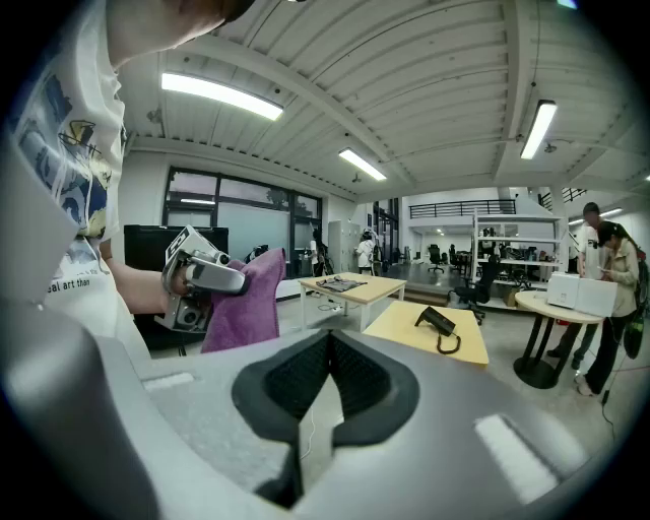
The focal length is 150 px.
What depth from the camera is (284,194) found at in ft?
10.056

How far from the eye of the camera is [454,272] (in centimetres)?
431.1

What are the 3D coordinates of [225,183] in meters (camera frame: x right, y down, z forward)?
(-1.773, -1.261, 2.225)

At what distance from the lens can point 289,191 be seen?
312.6cm

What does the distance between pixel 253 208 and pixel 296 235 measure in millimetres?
1048

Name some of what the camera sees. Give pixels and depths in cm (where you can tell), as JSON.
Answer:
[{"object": "telephone", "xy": [439, 323], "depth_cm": 59.0}, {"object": "cloth", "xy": [250, 304]}]

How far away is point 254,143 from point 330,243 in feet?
8.082

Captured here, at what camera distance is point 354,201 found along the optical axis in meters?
4.135

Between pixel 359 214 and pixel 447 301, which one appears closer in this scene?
pixel 447 301

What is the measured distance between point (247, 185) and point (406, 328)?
311.8cm

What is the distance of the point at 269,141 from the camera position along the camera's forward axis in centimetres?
183.1

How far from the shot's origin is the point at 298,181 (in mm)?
2864

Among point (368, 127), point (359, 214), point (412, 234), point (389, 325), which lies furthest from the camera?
point (412, 234)

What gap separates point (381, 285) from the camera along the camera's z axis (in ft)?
4.931

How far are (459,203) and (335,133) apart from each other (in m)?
6.624

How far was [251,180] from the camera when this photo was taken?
253.6cm

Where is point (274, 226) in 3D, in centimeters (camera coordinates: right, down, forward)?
(-108.0, -58.5, 297.3)

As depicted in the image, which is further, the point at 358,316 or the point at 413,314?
the point at 358,316
